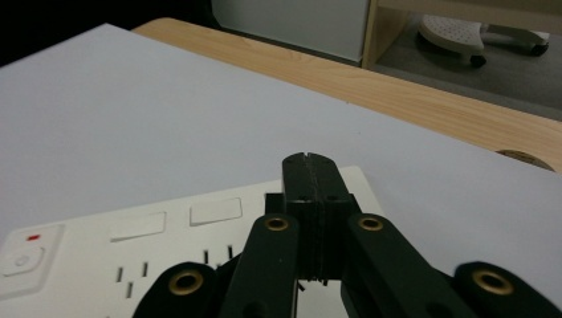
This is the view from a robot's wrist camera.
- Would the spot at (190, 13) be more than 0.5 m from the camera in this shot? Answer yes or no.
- yes
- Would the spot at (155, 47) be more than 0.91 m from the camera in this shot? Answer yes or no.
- no
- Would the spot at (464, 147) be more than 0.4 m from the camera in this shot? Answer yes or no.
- no
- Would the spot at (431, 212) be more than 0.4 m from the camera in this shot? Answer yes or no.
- no
